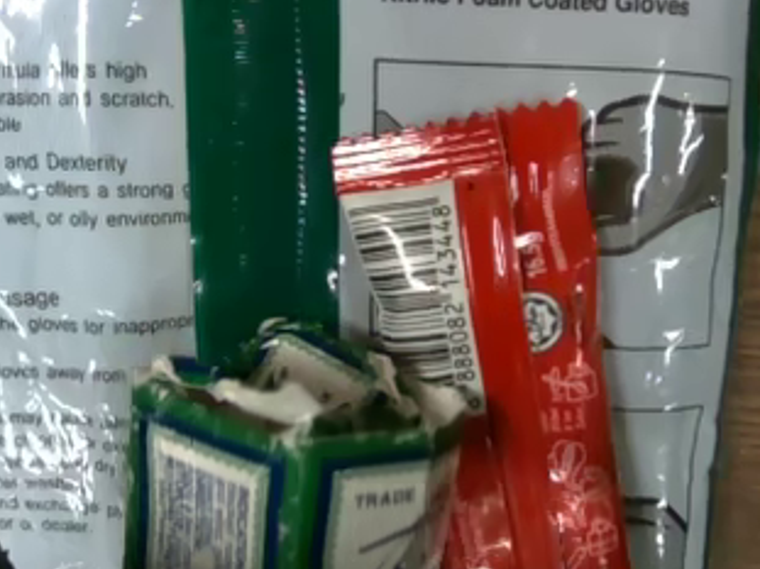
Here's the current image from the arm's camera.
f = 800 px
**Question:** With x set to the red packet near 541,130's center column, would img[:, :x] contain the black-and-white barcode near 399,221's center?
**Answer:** yes

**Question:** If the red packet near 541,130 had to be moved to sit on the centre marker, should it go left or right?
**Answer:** left

